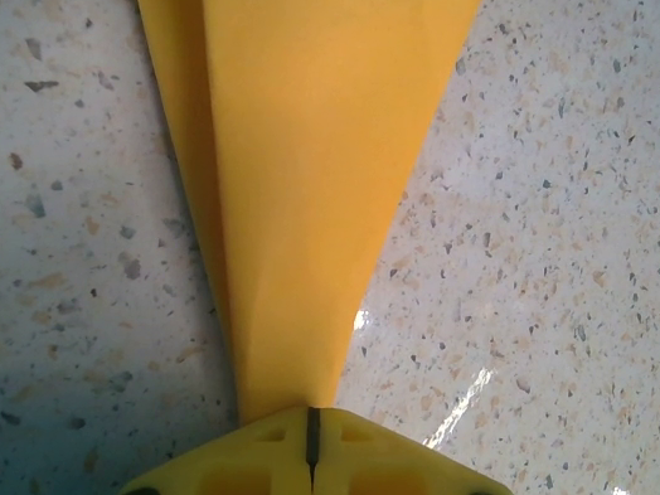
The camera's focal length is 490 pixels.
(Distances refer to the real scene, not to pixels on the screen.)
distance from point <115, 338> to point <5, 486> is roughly 0.026 metres
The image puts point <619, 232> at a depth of 0.149 metres.
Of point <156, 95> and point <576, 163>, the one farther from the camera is point <576, 163>.
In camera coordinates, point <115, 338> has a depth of 0.077 metres.
